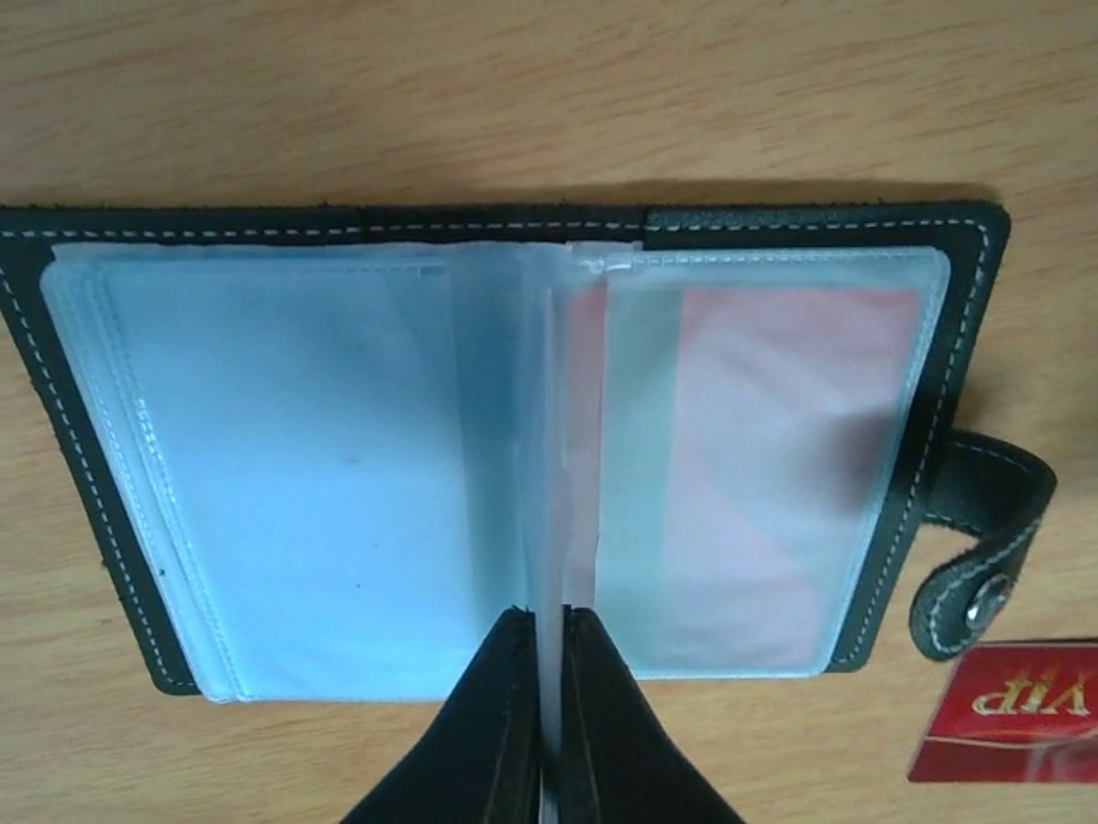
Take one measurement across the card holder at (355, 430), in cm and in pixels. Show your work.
Real size ~ 17.0 cm
Opposite edges: (65, 455), (1014, 448)
Size in pixels = sqrt((1014 - 65)**2 + (455 - 448)**2) = 949 px
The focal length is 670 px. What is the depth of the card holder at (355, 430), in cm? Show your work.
Distance = focal length * real size / size in pixels = 670 * 17.0 / 949 = 12.0 cm
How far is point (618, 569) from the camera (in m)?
0.131
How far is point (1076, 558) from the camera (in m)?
0.144
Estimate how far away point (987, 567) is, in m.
0.098
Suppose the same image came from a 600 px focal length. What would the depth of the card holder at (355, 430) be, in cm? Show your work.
Distance = focal length * real size / size in pixels = 600 * 17.0 / 949 = 10.7 cm
